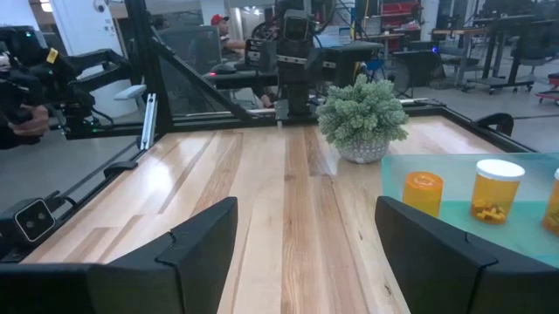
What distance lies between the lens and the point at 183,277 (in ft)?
0.206

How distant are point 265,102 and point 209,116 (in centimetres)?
16.8

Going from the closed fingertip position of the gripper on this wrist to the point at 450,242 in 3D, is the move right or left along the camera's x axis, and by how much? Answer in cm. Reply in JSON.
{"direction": "right", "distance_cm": 3.0}

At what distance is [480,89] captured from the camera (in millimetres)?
3608

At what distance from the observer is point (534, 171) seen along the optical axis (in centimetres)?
36.0

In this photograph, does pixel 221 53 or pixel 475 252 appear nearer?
pixel 475 252

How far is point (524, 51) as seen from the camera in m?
3.231

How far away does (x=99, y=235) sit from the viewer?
0.379 metres

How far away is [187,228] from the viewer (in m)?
0.077

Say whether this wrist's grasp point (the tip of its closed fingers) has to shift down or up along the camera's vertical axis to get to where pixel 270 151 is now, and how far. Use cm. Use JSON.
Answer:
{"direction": "up", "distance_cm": 3.4}

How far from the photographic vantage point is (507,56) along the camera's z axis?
3.486m

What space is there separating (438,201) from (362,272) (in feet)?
0.386

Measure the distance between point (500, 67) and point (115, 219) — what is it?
179.49 inches

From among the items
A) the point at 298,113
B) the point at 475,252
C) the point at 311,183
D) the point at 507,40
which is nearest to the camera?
the point at 475,252

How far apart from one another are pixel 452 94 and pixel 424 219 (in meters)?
4.254

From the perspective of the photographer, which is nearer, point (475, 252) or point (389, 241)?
point (475, 252)

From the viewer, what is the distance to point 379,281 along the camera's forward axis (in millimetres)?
281

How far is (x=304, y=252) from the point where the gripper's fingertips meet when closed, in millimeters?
234

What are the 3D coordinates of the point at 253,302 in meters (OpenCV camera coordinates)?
(-0.024, 0.136, 0.269)

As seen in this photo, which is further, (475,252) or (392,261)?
(392,261)

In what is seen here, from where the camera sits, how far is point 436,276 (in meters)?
0.071

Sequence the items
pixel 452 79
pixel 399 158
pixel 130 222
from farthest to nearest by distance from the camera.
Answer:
pixel 452 79 > pixel 130 222 > pixel 399 158

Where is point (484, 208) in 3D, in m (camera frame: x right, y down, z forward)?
(0.251, 0.062, 0.346)

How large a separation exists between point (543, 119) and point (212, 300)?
3.535 m

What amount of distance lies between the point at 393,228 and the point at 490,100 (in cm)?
403.7

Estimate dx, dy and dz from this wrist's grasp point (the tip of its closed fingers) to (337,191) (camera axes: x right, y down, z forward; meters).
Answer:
(0.078, 0.032, 0.328)

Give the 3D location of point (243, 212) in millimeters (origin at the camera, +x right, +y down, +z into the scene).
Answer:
(-52, 77, 407)
